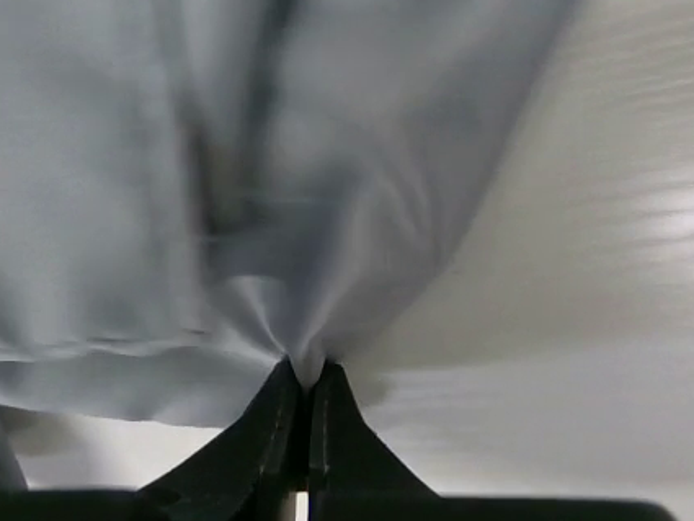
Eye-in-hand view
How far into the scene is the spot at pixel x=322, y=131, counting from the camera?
12.3 cm

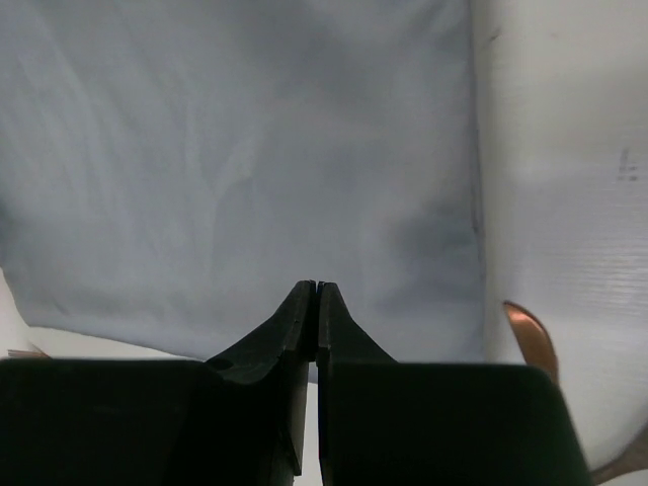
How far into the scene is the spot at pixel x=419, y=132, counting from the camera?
18.3 cm

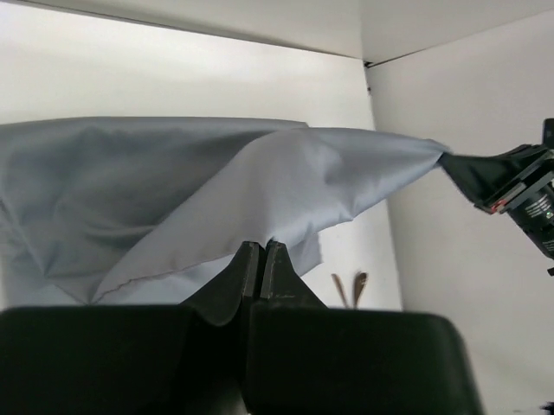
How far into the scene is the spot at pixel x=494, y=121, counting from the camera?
72.8 cm

